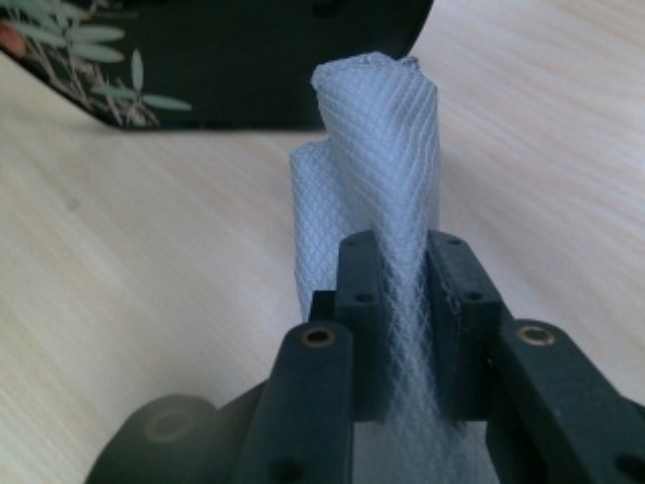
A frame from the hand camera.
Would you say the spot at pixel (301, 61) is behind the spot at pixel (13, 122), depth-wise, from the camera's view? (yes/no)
No.
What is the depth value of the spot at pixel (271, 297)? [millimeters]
Around 176 mm.
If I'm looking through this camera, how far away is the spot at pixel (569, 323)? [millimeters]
Around 161 mm.
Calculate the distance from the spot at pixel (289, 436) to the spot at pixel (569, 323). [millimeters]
Around 149 mm.
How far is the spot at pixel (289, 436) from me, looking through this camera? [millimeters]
Around 50 mm.
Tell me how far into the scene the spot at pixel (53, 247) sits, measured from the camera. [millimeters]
Around 193 mm.
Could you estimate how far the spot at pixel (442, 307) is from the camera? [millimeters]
Around 80 mm.
